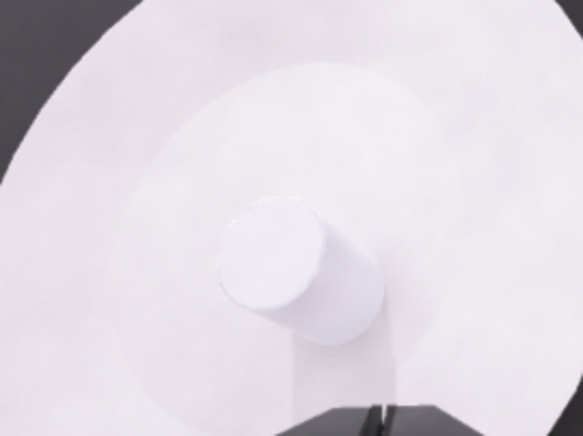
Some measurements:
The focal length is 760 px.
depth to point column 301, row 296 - 0.20 m
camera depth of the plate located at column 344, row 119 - 0.27 m
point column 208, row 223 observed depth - 0.28 m
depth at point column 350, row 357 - 0.23 m
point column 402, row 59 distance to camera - 0.26 m
